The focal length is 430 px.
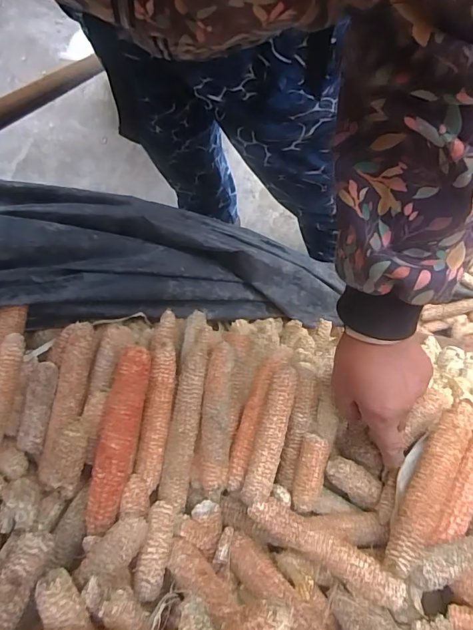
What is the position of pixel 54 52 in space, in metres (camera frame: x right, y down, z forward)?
(-0.569, -0.821, 1.338)

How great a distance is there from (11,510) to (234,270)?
15.50 inches

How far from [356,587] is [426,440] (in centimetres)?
14.9

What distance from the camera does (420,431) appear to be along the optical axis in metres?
0.437

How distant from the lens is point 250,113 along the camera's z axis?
570mm

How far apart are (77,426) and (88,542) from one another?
98 millimetres

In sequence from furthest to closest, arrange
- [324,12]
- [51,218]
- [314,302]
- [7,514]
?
[314,302] > [51,218] > [7,514] > [324,12]

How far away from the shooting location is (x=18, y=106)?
594 millimetres

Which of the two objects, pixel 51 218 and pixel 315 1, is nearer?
pixel 315 1

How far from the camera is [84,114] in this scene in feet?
4.132

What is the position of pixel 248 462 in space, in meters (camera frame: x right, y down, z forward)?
(0.013, 0.150, 0.436)

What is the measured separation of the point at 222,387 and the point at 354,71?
0.297m

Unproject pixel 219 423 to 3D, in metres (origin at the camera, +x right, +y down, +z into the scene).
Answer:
(-0.017, 0.108, 0.429)

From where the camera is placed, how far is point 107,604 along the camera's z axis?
295mm

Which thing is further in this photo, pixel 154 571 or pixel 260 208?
pixel 260 208

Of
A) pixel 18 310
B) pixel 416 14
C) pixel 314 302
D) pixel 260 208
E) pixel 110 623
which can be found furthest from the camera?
pixel 260 208

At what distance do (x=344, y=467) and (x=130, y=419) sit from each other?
0.211m

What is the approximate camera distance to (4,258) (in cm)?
41.3

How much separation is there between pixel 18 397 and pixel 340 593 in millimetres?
346

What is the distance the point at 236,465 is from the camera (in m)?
0.439

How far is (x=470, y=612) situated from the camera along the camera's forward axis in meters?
0.367

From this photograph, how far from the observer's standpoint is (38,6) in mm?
1370

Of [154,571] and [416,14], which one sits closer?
[416,14]
